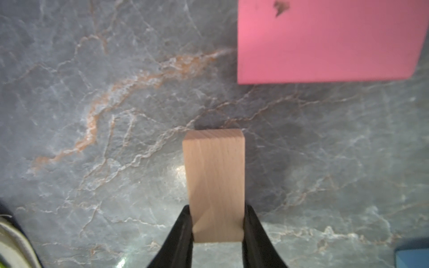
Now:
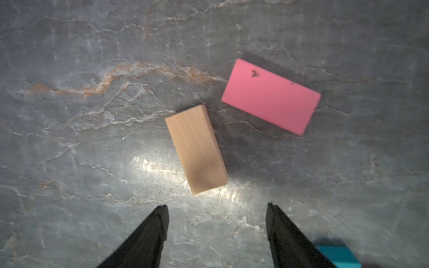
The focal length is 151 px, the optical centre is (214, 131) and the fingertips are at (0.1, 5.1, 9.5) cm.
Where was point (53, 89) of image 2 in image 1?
[51, 157]
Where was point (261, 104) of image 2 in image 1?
[310, 59]
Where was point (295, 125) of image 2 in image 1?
[394, 66]
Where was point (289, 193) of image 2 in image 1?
[396, 175]
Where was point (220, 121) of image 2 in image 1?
[247, 113]
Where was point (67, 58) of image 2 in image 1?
[44, 119]
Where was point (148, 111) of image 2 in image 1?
[151, 140]
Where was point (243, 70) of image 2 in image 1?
[258, 12]
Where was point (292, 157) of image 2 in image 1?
[387, 119]
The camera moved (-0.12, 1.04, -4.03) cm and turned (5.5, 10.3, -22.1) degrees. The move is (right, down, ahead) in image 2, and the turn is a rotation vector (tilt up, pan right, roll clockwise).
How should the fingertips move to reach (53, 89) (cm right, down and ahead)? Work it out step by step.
In image 1: (51, 157)
Lens distortion: small
Corrected for the turn = (51, 157) rotated by (-5.5, -10.3, 22.1) degrees = (-23, 94)
Disparity in x = -23 − 53 = -76 px
Pixels from centre = -23 − 214 = -237 px
Depth = (focal length × move right − pixels from centre × move ahead) ÷ disparity = (151 × (-0.12) − (-237) × (-4.03)) ÷ (-76) = (-18.12 − 955.11) ÷ (-76) = -973.23 ÷ (-76) = 12.8 cm
Right of the camera ≈ -13.8 cm
Down from the camera ≈ -3.3 cm
Offset = (right, down, depth) − fingertips = (-13.8, -3.3, 12.8) − (0.1, 5.1, 9.5) = (-13.9, -8.4, 3.3) cm
Is that point where the fingertips would close? no
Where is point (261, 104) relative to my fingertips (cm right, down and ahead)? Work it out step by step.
In image 1: (310, 59)
Lens distortion: small
Corrected for the turn = (310, 59) rotated by (-5.5, -10.3, 22.1) degrees = (288, 113)
Disparity in x = 288 − 261 = 27 px
Pixels from centre = 288 − 214 = 74 px
Depth = (focal length × move right − pixels from centre × move ahead) ÷ disparity = (151 × (-0.12) − 74 × (-4.03)) ÷ 27 = (-18.12 − (-298.22)) ÷ 27 = 280.1 ÷ 27 = 10.4 cm
Right of the camera ≈ 3.2 cm
Down from the camera ≈ -1.7 cm
Offset = (right, down, depth) − fingertips = (3.2, -1.7, 10.4) − (0.1, 5.1, 9.5) = (3.1, -6.8, 0.9) cm
Is that point where the fingertips would close? no
